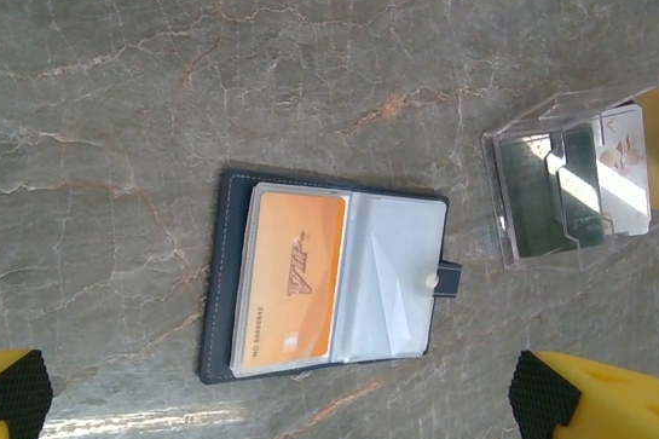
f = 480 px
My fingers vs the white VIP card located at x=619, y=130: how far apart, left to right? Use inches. Around 8.9 in to the right.
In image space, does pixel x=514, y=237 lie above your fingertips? Yes.
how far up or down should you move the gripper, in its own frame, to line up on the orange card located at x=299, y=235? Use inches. Go 1.9 in down.
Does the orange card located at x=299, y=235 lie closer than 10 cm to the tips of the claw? No
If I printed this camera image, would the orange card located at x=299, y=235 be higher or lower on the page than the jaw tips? In the camera image, the orange card located at x=299, y=235 appears higher than the jaw tips.
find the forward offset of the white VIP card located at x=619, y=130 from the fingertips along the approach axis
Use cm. 23.5 cm along the approach axis.
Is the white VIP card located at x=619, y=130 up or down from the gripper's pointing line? Move down.
